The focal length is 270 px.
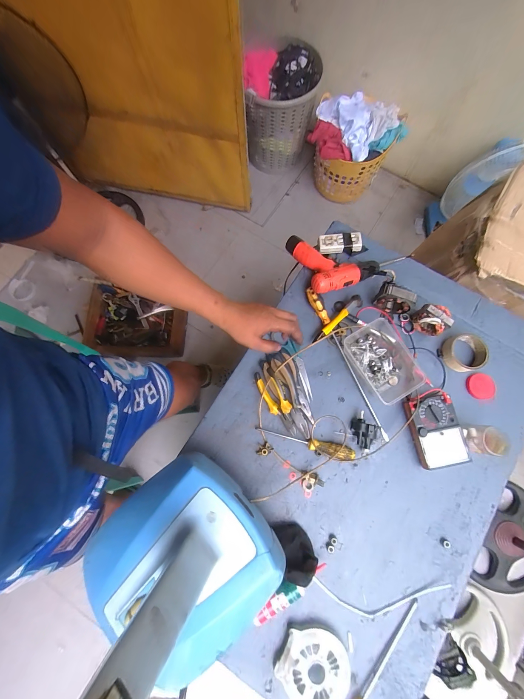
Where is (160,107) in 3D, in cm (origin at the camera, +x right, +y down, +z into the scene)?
(-42.2, -101.2, 114.5)

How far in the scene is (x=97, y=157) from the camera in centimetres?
140.0

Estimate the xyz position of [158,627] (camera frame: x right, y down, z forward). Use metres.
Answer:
(-0.102, 0.273, 0.269)

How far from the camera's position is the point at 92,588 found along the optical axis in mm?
488

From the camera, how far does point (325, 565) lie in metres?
0.568

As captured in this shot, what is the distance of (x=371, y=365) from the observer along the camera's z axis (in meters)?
0.658

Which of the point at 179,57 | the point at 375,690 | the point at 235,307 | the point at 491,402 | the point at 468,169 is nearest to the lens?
the point at 235,307

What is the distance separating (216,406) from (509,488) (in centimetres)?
164.0

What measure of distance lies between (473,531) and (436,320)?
463 millimetres

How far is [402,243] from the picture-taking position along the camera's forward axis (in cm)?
154.0

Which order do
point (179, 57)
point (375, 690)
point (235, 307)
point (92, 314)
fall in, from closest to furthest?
point (235, 307) < point (375, 690) < point (179, 57) < point (92, 314)

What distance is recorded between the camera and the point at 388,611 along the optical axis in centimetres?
55.4

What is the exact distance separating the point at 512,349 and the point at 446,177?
1.240 metres

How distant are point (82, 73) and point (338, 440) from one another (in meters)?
1.602

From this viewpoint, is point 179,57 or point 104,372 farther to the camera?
point 179,57

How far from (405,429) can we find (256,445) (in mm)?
340

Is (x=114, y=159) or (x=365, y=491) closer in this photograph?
(x=365, y=491)

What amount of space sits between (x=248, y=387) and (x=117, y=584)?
0.429 meters

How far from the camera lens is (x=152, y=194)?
1.572 meters

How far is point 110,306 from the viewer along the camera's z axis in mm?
1351

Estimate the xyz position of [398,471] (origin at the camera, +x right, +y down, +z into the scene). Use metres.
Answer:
(0.306, 0.275, 0.615)

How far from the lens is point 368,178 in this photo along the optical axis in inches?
54.50
